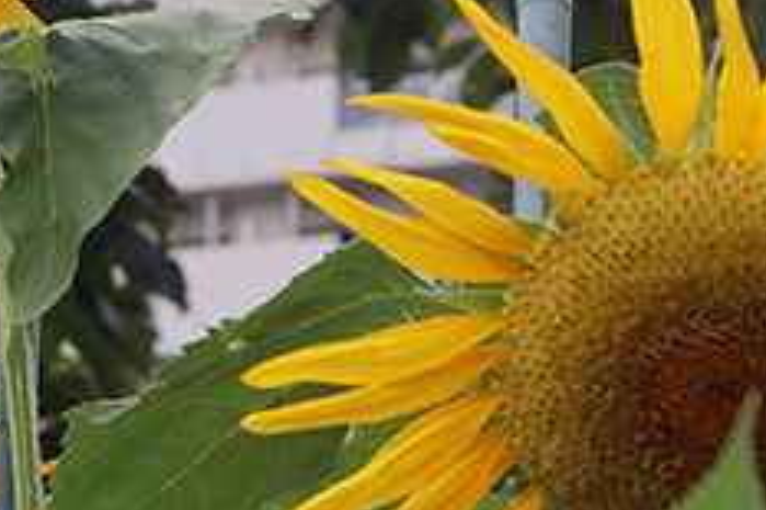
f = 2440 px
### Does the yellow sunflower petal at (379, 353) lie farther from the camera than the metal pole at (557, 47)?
no

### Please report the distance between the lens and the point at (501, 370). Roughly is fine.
84 cm

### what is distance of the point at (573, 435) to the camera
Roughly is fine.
82 cm

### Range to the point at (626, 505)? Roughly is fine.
81 cm

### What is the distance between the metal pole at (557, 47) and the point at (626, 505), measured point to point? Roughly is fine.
25 cm

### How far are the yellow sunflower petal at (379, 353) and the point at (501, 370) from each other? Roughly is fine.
4 cm

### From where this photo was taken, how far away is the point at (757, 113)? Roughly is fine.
84 cm

